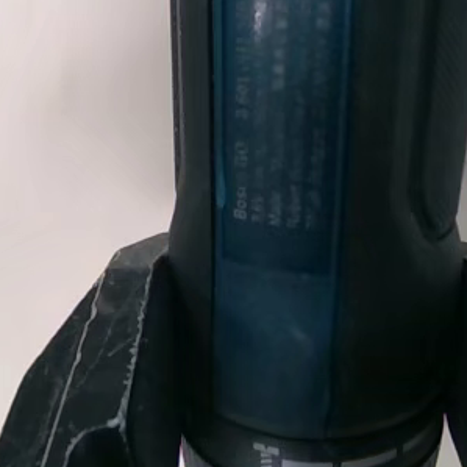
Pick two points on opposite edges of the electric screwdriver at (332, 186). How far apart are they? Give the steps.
Actual span ≈ 3.2 cm
Edge pixels: (177, 186), (459, 186)
Span in the image = 459 - 177 = 282 px
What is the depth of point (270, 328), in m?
0.07
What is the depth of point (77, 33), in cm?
9.5
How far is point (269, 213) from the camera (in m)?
0.07
